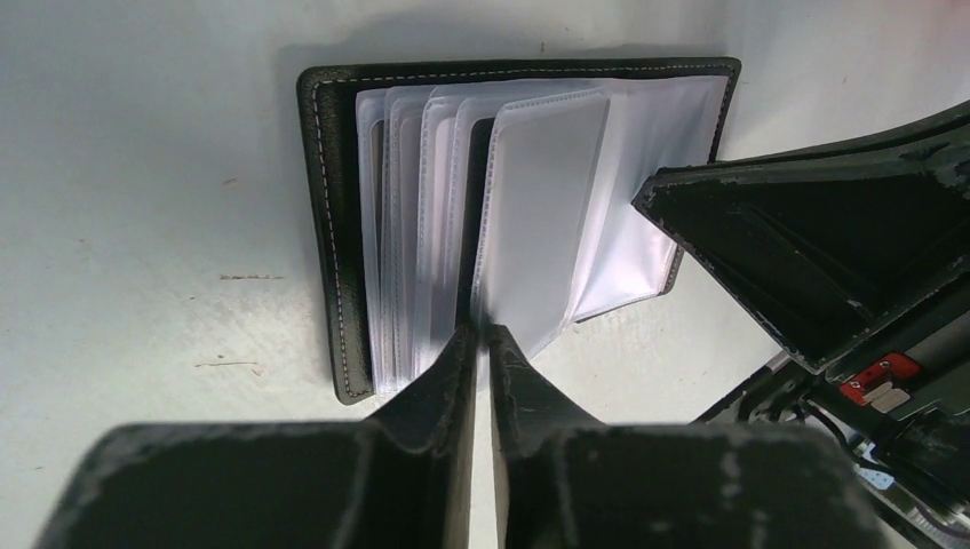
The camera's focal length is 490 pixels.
1. How far do I need to slide sideways to line up with the card holder near x=332, y=85?
A. 3 centimetres to the left B. 3 centimetres to the right
A
